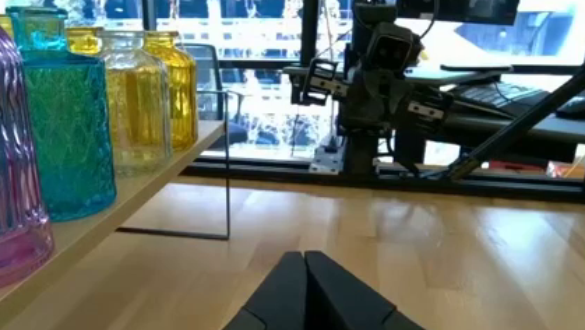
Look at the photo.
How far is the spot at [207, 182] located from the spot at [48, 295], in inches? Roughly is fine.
Approximately 14 in.
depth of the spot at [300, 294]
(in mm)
79 mm from the camera.
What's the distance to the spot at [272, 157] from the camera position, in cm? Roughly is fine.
About 84 cm.
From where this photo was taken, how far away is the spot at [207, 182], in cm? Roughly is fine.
It's 76 cm away.
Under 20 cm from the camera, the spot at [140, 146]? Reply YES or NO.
NO.
